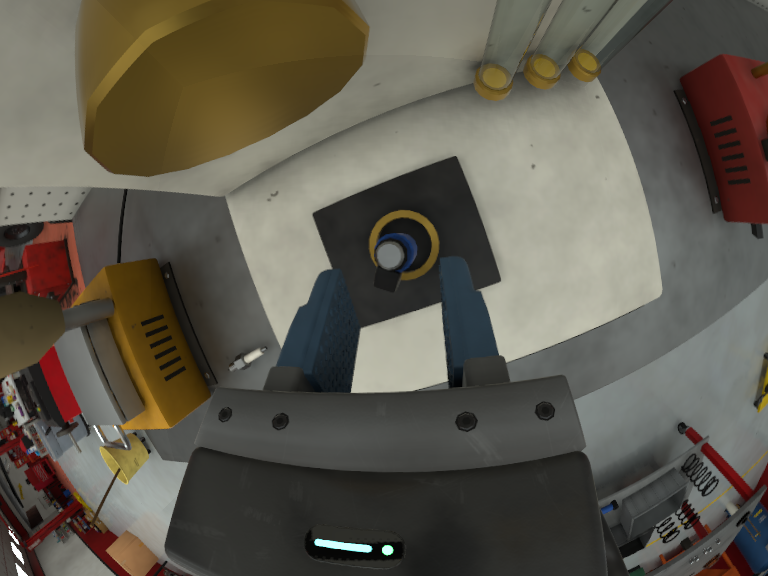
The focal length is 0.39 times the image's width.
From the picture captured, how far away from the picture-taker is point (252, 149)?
174 millimetres

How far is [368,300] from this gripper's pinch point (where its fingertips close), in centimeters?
9.9

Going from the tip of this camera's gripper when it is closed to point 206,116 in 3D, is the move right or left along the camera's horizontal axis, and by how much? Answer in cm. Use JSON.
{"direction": "left", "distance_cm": 3.5}

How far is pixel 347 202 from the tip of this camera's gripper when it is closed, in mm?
114

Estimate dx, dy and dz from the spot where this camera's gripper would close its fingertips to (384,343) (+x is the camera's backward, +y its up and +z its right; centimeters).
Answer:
(-10.6, -4.1, -0.5)

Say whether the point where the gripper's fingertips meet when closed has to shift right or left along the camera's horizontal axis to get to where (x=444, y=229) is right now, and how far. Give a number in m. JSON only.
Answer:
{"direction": "right", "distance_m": 0.038}

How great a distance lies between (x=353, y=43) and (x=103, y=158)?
0.043 meters

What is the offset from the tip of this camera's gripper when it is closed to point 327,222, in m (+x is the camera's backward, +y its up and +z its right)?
(-0.091, 0.054, -0.049)

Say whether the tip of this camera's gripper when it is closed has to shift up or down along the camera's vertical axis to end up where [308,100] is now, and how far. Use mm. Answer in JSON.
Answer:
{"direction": "up", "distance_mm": 43}

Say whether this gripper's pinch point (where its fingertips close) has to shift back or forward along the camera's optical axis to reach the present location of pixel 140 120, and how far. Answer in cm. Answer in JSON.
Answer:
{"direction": "back", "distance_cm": 10.4}

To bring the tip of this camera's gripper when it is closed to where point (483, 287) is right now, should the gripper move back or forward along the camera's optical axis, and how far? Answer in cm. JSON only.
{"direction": "forward", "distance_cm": 8.1}

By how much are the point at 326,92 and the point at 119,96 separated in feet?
0.137

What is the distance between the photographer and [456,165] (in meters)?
0.199

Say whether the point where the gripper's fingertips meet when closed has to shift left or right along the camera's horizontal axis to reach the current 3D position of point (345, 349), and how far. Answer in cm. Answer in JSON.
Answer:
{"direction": "left", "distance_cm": 2.1}

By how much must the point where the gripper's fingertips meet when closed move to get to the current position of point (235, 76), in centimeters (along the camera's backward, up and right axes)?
(10.0, 3.4, -2.6)

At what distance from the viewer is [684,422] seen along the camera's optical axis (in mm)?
1111

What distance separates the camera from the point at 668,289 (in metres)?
0.285

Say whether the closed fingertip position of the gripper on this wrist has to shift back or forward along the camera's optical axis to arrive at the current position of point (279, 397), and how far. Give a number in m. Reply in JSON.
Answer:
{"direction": "back", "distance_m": 0.062}

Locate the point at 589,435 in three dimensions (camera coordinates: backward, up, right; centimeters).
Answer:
(-124.3, -82.8, 115.4)

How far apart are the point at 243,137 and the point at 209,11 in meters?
0.042
